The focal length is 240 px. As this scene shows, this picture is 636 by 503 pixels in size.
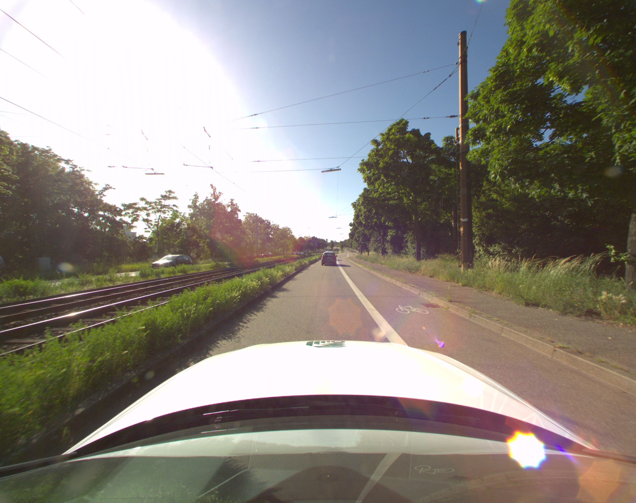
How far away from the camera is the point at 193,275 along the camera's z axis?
16.1 m

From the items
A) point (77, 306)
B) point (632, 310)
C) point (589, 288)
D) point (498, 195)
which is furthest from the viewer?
point (498, 195)

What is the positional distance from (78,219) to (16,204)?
7.74m

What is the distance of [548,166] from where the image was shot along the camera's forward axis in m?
4.96

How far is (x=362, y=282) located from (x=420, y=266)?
5.32m

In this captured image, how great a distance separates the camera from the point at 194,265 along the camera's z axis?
19337mm

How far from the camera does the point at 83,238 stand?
23.8 metres

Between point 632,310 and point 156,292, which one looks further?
point 156,292

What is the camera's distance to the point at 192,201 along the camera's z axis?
3151 centimetres

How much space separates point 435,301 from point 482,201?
1085cm

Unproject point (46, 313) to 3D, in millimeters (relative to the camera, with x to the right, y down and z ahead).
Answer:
(-7359, 1651, 6334)

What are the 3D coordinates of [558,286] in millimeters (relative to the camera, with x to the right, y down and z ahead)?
(5945, 901, 5999)

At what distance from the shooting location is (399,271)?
16.0 metres

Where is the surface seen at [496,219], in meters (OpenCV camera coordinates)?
(12.78, -2.23, 17.45)

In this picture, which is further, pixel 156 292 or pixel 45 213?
pixel 45 213

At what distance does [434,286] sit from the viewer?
908cm

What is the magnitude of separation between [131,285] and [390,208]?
13.9 meters

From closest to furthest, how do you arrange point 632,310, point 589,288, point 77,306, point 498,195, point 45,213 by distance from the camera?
point 632,310
point 589,288
point 77,306
point 498,195
point 45,213

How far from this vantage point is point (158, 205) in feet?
139

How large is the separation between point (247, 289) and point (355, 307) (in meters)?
3.33

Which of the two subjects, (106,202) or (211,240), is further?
(211,240)

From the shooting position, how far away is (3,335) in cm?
442

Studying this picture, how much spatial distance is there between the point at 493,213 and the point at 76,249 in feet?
118
